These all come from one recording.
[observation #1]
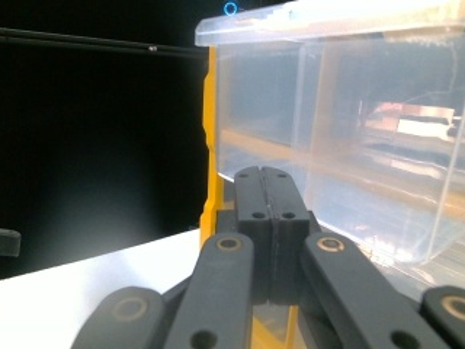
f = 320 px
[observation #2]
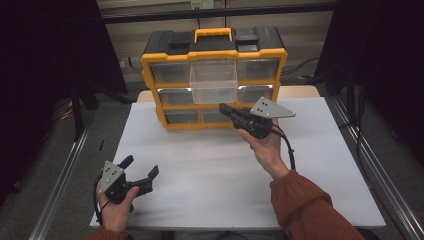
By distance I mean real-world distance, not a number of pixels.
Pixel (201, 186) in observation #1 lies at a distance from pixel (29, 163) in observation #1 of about 0.69 m.
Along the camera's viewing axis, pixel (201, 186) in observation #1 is 1.46 m out.
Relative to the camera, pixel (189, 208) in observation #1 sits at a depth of 1.45 m.
